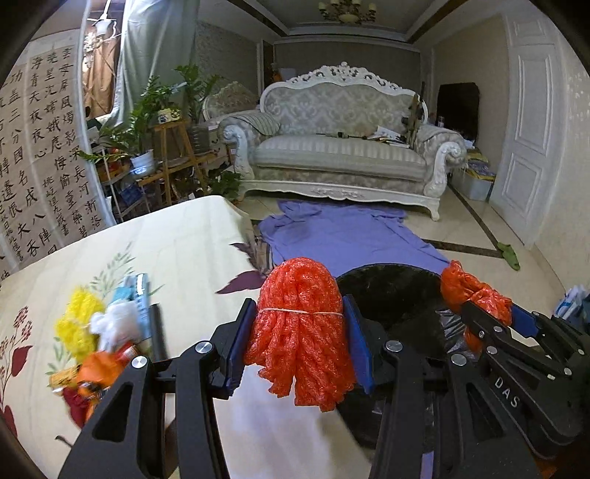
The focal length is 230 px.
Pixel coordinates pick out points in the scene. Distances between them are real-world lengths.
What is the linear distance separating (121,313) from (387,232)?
57.27 inches

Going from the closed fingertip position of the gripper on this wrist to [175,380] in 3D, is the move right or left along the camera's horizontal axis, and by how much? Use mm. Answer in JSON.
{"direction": "left", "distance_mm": 42}

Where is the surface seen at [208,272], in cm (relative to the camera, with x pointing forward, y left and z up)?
(23.8, 10.0, -2.7)

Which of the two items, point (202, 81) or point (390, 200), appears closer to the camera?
point (202, 81)

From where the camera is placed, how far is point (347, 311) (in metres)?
0.100

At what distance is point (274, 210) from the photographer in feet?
5.443

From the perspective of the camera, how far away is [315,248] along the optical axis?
4.190ft

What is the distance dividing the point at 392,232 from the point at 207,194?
1.259m

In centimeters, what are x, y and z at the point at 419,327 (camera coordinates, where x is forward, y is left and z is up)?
(33.0, -20.7, -13.6)

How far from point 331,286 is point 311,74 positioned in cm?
246.4

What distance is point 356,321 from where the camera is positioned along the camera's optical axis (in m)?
0.090

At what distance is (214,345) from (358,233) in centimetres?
138.1

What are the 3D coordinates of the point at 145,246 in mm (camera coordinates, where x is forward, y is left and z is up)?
(284, 229, 1)

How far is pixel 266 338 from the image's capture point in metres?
0.089

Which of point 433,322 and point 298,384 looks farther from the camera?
point 433,322

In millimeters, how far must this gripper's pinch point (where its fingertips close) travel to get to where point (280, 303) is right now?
34

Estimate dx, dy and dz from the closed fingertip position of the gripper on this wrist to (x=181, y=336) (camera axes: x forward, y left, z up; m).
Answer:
(0.042, 0.105, -0.045)

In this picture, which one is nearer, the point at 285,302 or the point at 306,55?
the point at 285,302

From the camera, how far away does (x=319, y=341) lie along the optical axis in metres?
0.088

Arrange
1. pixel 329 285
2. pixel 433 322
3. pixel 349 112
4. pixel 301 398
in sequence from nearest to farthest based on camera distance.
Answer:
pixel 301 398 → pixel 329 285 → pixel 433 322 → pixel 349 112

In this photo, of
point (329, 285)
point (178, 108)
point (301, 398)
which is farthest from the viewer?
point (178, 108)

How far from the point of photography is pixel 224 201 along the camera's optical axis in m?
0.387

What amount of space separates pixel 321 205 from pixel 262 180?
494 millimetres

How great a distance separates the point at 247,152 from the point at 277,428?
172.8 cm

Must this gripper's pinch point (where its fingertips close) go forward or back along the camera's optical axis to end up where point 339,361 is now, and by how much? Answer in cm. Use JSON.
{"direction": "back", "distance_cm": 4.6}

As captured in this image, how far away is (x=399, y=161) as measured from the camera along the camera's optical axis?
1.356 meters

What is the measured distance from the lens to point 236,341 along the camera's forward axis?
80mm
